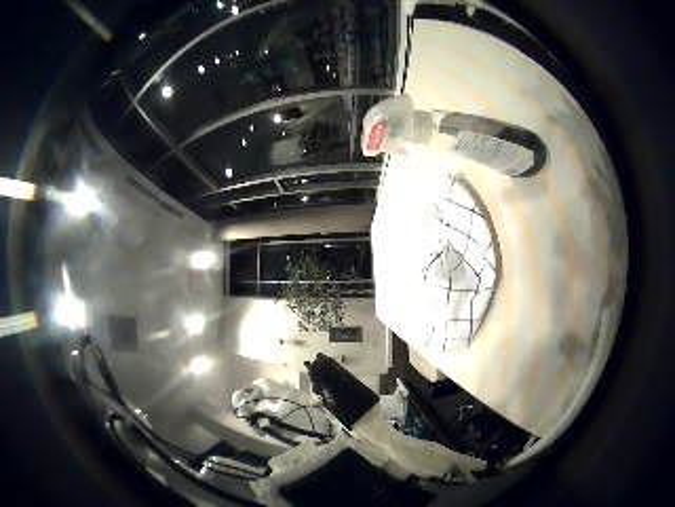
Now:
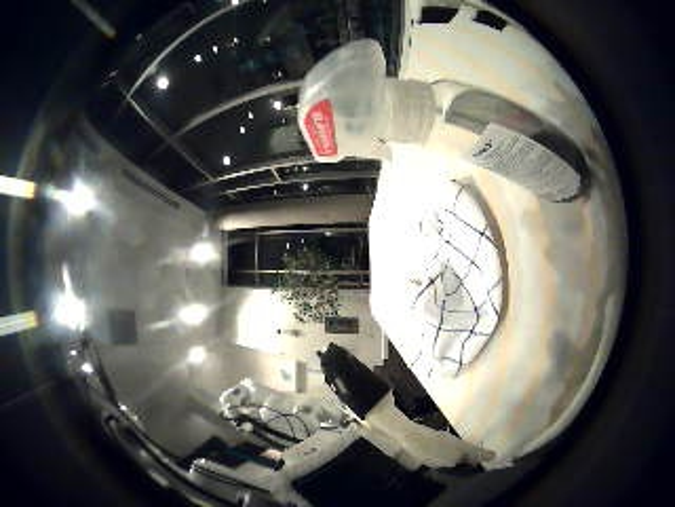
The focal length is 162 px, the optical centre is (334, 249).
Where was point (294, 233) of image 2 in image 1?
[295, 243]
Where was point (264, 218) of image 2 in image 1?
[266, 229]
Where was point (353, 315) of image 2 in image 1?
[356, 324]
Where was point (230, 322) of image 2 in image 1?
[232, 332]
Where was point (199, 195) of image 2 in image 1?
[201, 206]
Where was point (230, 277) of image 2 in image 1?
[232, 288]
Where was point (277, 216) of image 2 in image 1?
[278, 227]
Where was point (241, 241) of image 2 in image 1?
[243, 252]
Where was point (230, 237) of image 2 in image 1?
[232, 247]
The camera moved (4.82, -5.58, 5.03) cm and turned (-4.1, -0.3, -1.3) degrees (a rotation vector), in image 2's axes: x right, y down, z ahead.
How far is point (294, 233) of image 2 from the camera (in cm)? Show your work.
In image 1: (295, 243)
Lens distortion: small
Without the rotation = (295, 243) rotated by (4.1, 0.3, 1.3) degrees = (296, 230)
Shift in y = 230 - 233 = -3 px, too small to triangulate
Depth ≈ 423.7 cm
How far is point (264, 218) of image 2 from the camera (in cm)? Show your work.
In image 1: (266, 229)
Lens distortion: small
Without the rotation = (266, 229) rotated by (4.1, 0.3, 1.3) degrees = (267, 216)
Shift in x = 267 - 264 = 3 px, too small to triangulate
Depth ≈ 320.5 cm
